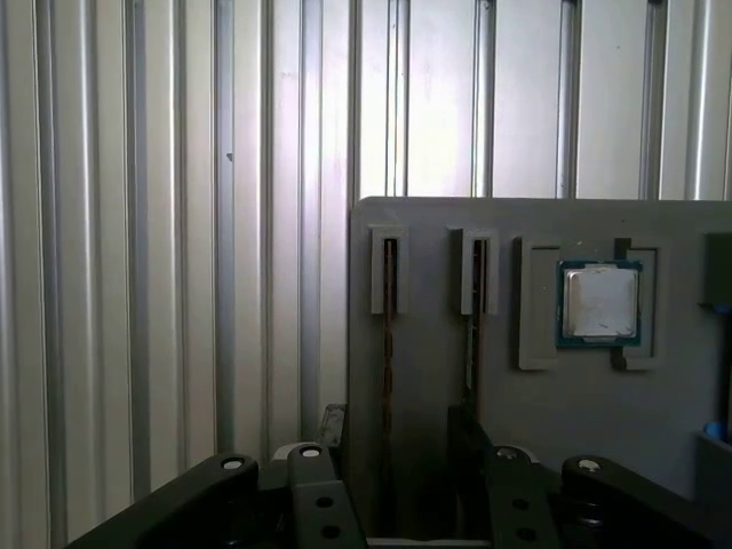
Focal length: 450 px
Q: will need to grip the square silver CPU chip at (598, 302), how wide is it
(in cm)
A: Around 3.4 centimeters
Q: What's the depth of the square silver CPU chip at (598, 302) in this frame (cm)?
A: Around 19.2 centimeters
